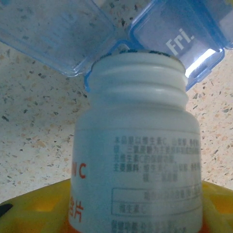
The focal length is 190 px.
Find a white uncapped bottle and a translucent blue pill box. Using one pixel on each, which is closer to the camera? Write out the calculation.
White uncapped bottle: pixel (137, 145), depth ≈ 5.8 cm
Translucent blue pill box: pixel (190, 34), depth ≈ 8.4 cm
Comparison: 5.8 < 8.4
Closer to the camera: white uncapped bottle
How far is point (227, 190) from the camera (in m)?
0.079
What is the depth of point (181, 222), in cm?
5.9
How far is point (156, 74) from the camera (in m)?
0.066
